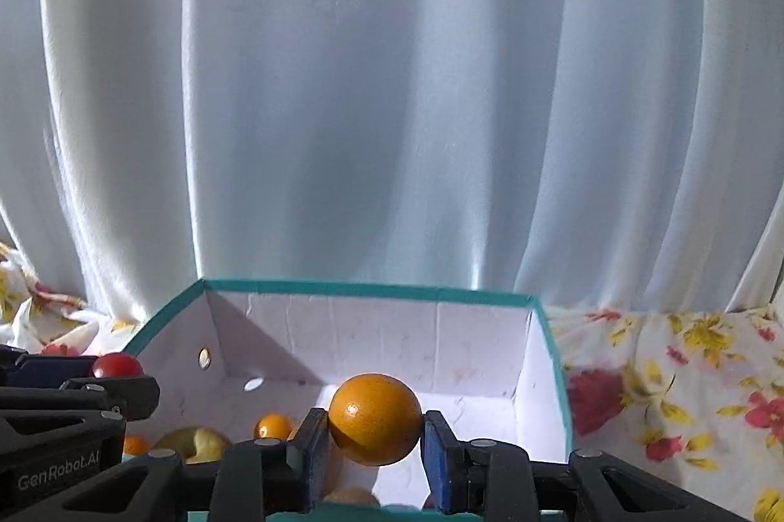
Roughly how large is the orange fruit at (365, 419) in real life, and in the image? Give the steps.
Real span: about 2.5 cm
Opposite edges: (329, 419), (422, 419)
Span in the image = 422 - 329 = 93 px
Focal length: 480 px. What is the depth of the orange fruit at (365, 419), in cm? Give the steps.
Depth = focal length * real span / span in the image = 480 * 2.5 / 93 = 12.9 cm
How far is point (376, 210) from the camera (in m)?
0.473
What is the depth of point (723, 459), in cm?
31.5
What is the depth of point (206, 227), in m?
0.460
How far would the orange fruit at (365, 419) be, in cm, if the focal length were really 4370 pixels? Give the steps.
Depth = focal length * real span / span in the image = 4370 * 2.5 / 93 = 117.5 cm
